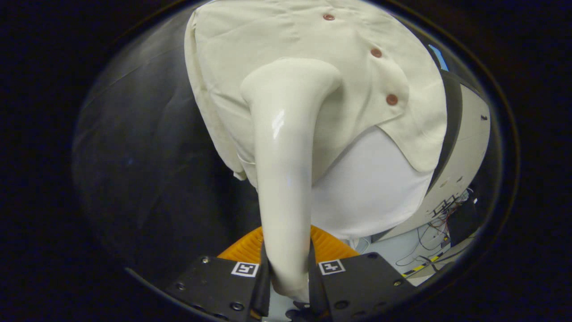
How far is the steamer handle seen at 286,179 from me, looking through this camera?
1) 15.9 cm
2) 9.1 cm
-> 2)
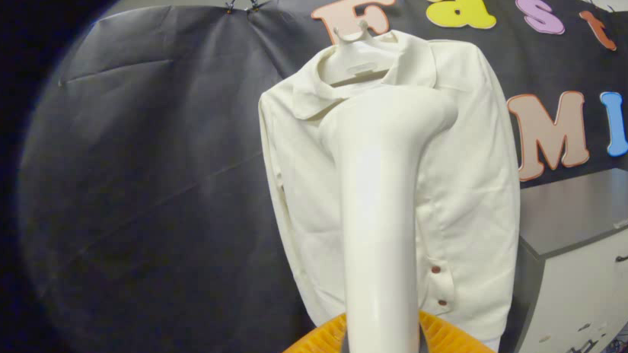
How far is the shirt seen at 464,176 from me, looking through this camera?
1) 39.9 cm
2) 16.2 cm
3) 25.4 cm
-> 3)
